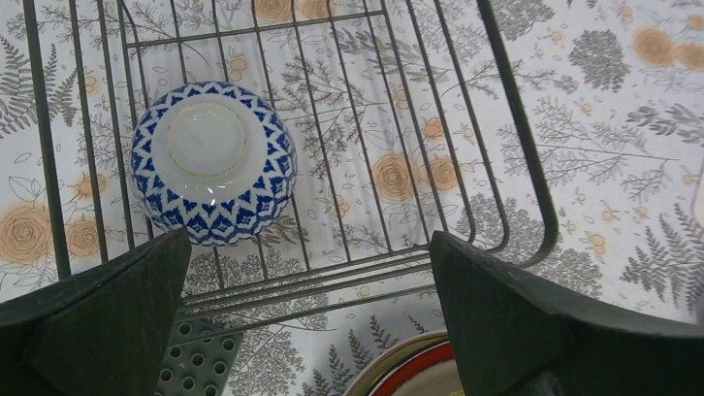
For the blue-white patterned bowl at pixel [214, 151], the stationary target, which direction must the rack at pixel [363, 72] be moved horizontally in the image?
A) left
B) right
A)
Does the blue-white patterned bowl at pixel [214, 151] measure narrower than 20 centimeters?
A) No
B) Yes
B)
